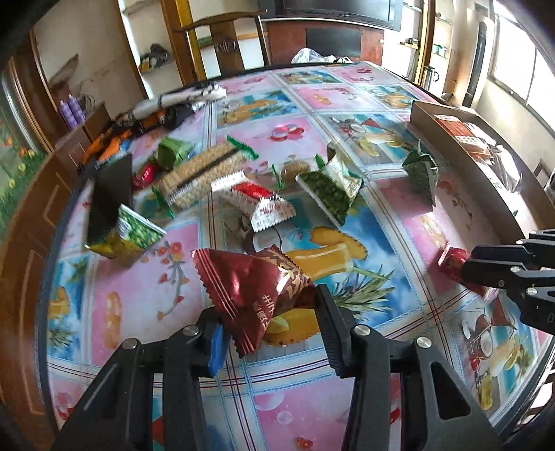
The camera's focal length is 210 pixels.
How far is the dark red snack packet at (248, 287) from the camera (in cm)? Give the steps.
Real span ≈ 3.5 cm
Edges: (214, 305), (285, 269)
Span in the image = √((285 − 214)² + (305 − 269)²) = 80 px
Depth = focal length × real span ÷ span in the image = 210 × 3.5 ÷ 80 = 9.2 cm
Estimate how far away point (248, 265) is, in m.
0.092
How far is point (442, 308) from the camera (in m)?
0.121
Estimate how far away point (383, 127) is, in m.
0.256
